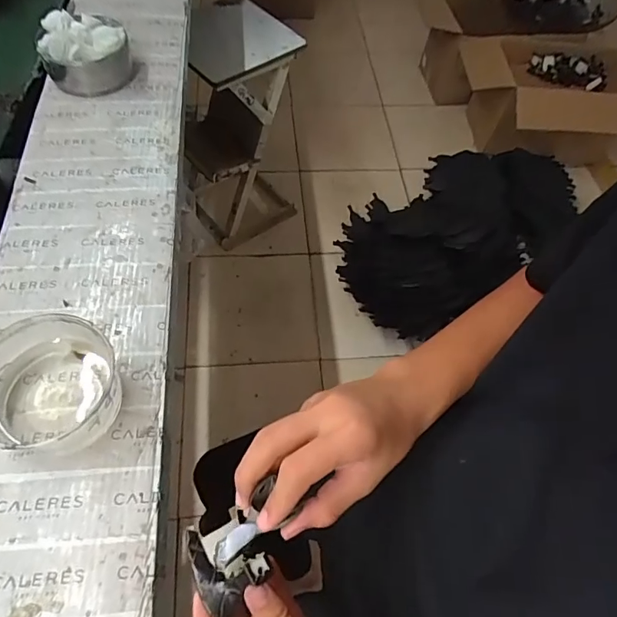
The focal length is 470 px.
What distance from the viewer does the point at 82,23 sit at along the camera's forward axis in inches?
26.72

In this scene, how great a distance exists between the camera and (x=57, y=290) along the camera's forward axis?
507mm

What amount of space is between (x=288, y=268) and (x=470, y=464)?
4.199 feet

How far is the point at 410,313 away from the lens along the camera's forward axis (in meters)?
1.352

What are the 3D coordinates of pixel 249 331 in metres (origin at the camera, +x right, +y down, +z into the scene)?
(-0.185, 0.069, 1.460)

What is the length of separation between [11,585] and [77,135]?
0.530 meters

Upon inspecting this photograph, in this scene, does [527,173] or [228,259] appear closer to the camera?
[228,259]

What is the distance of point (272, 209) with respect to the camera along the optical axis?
1.696 meters

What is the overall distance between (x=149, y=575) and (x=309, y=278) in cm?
121.9

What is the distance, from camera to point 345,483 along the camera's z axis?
0.309 metres

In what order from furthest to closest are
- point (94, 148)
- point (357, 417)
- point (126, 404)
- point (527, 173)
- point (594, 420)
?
point (527, 173) → point (94, 148) → point (126, 404) → point (357, 417) → point (594, 420)

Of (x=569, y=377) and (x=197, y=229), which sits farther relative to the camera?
(x=197, y=229)

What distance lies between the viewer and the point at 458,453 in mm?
356

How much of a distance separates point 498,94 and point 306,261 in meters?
1.200

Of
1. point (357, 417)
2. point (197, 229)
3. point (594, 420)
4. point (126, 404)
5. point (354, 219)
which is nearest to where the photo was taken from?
point (594, 420)

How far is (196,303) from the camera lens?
148.8cm

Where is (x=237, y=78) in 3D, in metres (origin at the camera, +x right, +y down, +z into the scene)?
(-0.181, -0.587, 1.188)

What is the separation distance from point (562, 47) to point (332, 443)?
7.768 ft

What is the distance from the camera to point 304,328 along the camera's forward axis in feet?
4.839

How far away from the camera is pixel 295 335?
1463 mm

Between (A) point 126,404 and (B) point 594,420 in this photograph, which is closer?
(B) point 594,420

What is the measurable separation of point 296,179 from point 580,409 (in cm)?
174.7

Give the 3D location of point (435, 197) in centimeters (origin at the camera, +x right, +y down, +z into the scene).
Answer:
(46.4, -40.7, 171.5)
